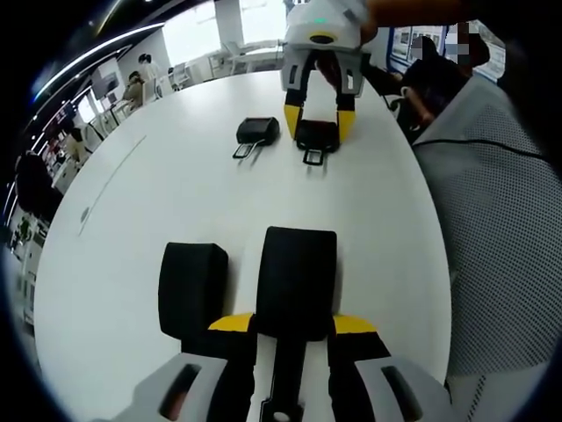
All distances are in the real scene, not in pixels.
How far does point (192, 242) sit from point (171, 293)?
0.209 ft

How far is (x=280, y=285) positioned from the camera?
0.110 metres

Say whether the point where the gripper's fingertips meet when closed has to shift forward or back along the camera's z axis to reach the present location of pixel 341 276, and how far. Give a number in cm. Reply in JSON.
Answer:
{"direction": "forward", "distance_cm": 2.9}

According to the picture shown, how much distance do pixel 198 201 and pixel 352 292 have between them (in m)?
0.179

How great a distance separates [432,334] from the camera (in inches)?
4.23

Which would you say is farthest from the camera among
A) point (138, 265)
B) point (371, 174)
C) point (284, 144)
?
point (284, 144)

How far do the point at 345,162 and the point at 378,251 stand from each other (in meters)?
0.117

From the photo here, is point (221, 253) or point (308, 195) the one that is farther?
point (308, 195)

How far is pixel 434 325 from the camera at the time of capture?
11.1cm

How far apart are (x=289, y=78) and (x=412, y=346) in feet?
1.042

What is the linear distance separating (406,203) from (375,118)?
20.5 centimetres

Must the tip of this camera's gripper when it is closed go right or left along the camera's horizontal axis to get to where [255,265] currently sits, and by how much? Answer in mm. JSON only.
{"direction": "left", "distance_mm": 31}

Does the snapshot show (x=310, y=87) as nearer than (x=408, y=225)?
No

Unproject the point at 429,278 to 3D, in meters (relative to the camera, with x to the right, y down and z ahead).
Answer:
(0.133, 0.051, 0.135)

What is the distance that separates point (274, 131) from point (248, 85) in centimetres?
33.4

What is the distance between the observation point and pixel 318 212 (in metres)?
0.176

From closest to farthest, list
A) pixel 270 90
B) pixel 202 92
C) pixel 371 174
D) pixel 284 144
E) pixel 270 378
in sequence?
1. pixel 270 378
2. pixel 371 174
3. pixel 284 144
4. pixel 270 90
5. pixel 202 92

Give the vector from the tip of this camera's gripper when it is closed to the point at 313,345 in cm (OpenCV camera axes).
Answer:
(1.4, 3.1, 0.2)

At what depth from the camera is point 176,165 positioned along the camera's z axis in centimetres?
23.0

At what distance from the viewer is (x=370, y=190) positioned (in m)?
0.188

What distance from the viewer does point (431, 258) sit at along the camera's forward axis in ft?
0.472

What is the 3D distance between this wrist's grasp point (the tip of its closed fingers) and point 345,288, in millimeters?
48

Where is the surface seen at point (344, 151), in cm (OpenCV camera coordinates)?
(7.3, -9.5, 22.3)

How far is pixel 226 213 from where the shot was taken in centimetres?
18.0

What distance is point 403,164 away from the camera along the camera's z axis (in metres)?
0.211

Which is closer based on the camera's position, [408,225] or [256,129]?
[408,225]

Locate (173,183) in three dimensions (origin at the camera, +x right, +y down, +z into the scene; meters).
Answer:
(-0.154, -0.055, 0.210)
